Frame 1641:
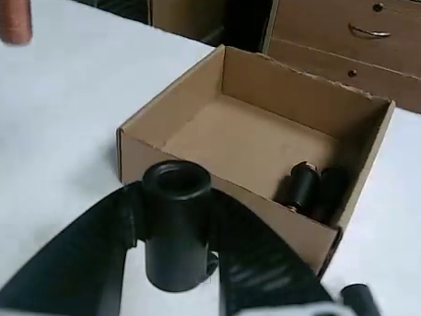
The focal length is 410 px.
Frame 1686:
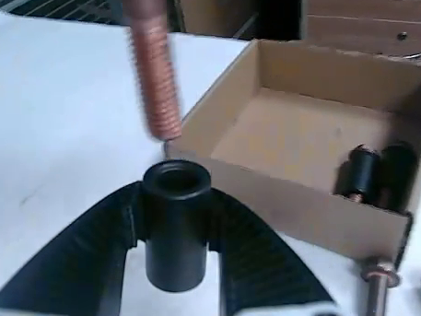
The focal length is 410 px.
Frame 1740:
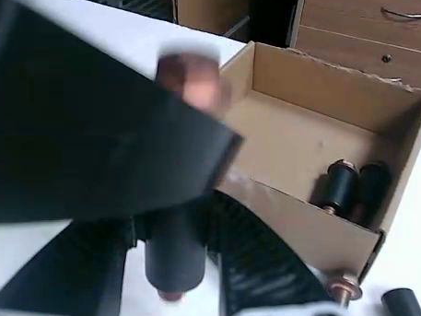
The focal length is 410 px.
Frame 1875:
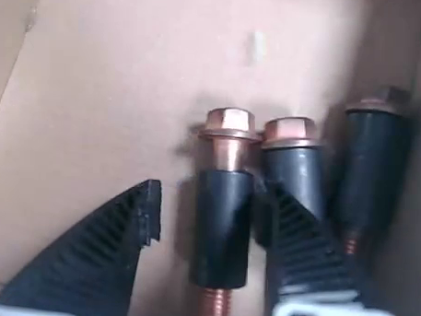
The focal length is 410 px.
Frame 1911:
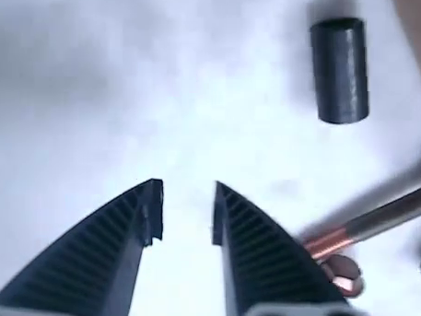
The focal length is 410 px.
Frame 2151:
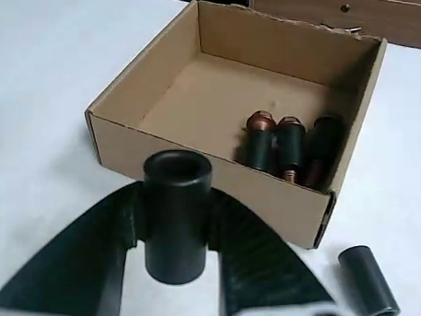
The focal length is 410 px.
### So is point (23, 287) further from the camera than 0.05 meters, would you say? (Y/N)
Y

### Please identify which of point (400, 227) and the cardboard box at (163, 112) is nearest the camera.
point (400, 227)

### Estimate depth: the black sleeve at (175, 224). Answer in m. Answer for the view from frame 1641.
0.126

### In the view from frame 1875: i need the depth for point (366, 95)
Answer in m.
0.166

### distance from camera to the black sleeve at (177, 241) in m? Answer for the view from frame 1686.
0.129

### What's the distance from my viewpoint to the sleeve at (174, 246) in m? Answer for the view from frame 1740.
0.129

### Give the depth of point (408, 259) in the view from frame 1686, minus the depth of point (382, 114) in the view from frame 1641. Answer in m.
-0.074

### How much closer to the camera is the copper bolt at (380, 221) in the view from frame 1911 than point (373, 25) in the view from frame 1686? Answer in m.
0.939

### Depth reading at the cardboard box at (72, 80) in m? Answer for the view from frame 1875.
0.170

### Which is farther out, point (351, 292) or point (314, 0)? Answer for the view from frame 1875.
point (314, 0)

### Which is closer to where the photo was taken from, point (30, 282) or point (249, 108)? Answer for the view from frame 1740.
point (30, 282)

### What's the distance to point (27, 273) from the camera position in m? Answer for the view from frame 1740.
0.091

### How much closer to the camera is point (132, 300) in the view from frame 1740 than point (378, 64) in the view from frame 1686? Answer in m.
0.086

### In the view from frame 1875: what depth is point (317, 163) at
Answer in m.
0.149

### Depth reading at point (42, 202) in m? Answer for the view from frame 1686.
0.322

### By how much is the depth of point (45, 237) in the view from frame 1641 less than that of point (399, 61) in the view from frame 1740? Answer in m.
0.861

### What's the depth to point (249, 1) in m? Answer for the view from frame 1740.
1.507

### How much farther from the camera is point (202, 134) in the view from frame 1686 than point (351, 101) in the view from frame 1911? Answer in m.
0.173

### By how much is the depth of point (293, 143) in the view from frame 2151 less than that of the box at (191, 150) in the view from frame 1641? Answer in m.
0.062

